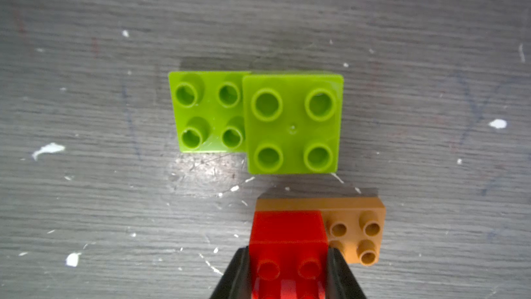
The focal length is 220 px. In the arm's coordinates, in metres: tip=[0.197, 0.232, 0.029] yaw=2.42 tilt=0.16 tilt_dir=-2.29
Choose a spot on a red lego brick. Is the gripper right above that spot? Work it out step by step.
Red lego brick: at (289, 236)
Going straight down, the gripper lands at: (296, 258)
Error right in the picture ≈ -0.003 m
Error up in the picture ≈ 0.016 m
Picture right, in the arm's axes = (cos(yaw), sin(yaw)) = (cos(2.42), sin(2.42)) = (-0.751, 0.661)
Picture up, in the arm's axes = (-sin(yaw), cos(yaw)) = (-0.661, -0.751)
Move = error right · picture right + error up · picture up = -0.003 · (-0.751, 0.661) + 0.016 · (-0.661, -0.751) = (-0.008, -0.014) m
Target = tip + move = (0.197, 0.232) + (-0.008, -0.014) = (0.189, 0.218) m
Length of the move = √((-0.008)² + (-0.014)²) = 0.016 m
Lined up (within 0.02 m)? 0.016 < 0.02, so yes
